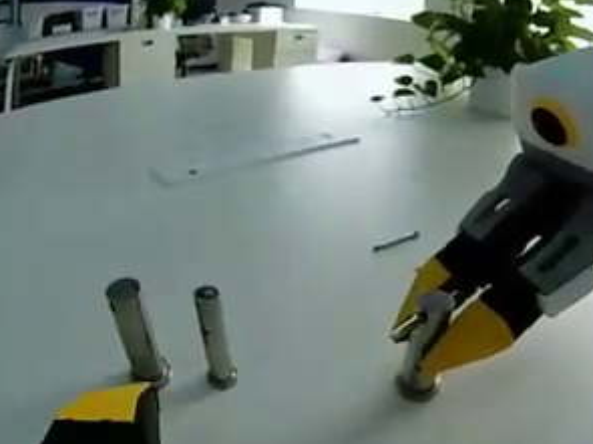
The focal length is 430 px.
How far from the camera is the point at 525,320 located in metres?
0.17

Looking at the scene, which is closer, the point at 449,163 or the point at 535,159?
the point at 535,159

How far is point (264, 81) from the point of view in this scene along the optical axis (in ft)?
3.21

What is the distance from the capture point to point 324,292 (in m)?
0.30

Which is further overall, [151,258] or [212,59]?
[212,59]

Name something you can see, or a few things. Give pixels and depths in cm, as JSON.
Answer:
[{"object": "cotter pin", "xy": [392, 240], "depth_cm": 36.6}]

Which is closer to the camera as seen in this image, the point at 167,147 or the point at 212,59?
the point at 167,147

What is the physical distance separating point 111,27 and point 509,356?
5.26m

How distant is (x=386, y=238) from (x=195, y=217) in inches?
7.06

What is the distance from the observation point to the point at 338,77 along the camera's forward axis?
1.08 meters

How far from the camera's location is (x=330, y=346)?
258mm

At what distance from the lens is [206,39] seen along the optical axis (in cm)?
406.3

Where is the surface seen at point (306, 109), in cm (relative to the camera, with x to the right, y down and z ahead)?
(1.4, -20.4, 75.6)

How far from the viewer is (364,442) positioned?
0.20m

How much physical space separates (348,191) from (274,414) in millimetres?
288

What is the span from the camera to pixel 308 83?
985 mm

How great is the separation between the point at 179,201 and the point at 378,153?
281mm

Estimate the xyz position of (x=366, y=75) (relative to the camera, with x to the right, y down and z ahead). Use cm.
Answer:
(18.9, -41.6, 114.3)
